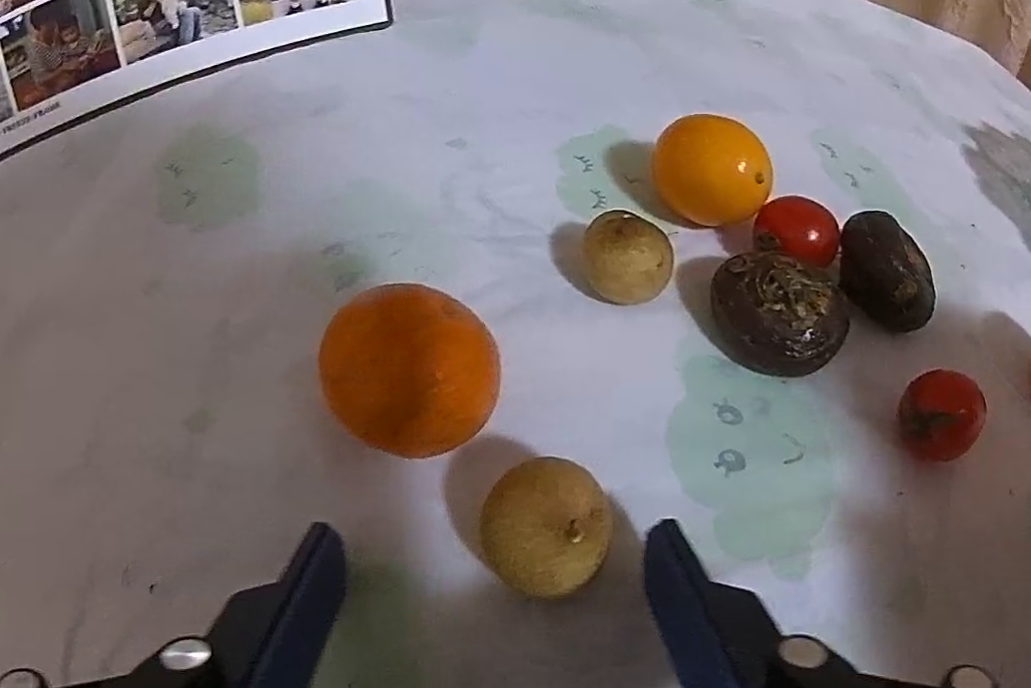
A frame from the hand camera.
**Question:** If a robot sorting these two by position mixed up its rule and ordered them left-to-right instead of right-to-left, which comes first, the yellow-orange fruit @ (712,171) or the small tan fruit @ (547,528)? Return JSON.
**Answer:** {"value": "the small tan fruit"}

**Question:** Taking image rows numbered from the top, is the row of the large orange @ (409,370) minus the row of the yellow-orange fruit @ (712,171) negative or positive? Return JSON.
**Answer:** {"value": "positive"}

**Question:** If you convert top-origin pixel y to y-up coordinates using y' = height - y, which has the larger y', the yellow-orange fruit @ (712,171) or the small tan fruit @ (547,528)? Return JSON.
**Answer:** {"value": "the yellow-orange fruit"}

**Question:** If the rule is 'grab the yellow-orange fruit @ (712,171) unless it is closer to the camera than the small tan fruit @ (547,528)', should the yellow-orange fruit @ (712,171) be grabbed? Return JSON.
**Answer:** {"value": "yes"}

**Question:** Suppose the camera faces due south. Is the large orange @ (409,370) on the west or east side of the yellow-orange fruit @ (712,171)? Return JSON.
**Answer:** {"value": "east"}

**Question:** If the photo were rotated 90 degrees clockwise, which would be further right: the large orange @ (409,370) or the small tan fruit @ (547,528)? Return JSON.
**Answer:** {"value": "the large orange"}

